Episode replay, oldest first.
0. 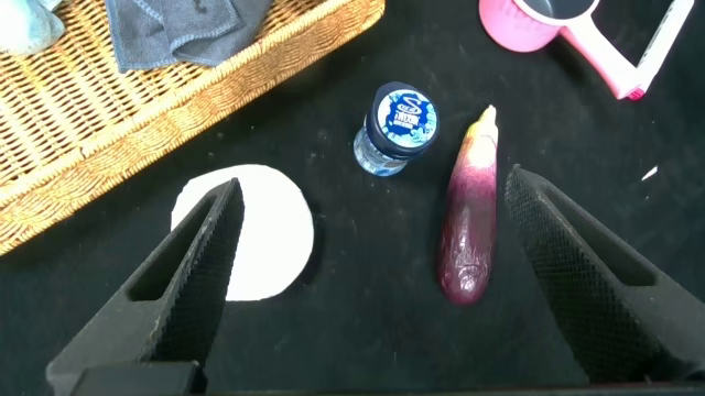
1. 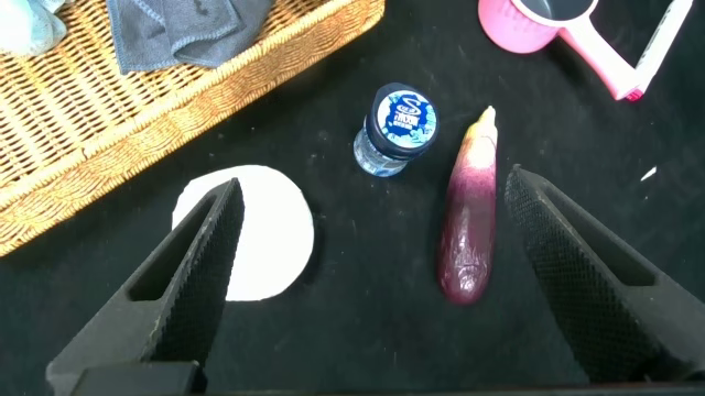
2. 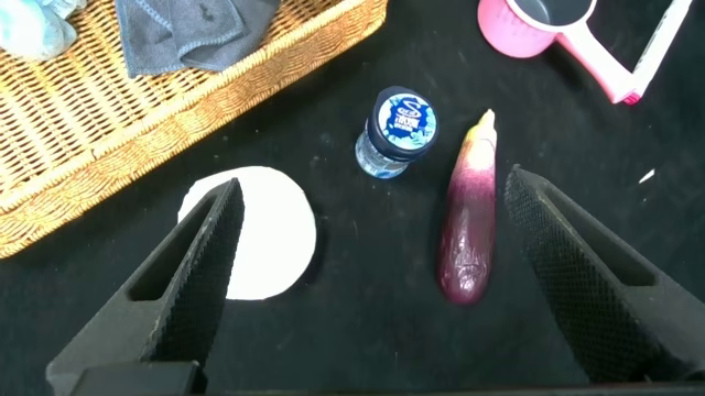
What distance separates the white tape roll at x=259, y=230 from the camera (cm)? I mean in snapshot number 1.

26.8 centimetres

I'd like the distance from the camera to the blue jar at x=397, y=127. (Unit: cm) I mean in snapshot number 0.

22.6 centimetres

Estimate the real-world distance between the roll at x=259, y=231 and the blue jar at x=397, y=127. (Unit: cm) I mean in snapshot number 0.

12.6 centimetres

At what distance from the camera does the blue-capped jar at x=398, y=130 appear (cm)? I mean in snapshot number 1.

22.8 centimetres

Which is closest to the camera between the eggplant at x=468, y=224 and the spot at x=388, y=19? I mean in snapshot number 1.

the eggplant at x=468, y=224

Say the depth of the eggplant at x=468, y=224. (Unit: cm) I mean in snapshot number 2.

27.3 centimetres

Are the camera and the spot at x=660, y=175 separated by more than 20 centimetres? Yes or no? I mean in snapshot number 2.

yes

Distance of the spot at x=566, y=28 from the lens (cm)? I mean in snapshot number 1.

29.1 centimetres

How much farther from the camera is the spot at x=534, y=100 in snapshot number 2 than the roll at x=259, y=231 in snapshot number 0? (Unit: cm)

7.1 centimetres

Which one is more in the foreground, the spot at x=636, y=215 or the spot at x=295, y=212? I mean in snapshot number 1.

the spot at x=295, y=212

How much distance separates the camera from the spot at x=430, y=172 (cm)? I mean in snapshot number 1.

31.0 centimetres

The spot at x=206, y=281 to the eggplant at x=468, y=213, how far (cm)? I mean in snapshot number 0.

22.3 centimetres

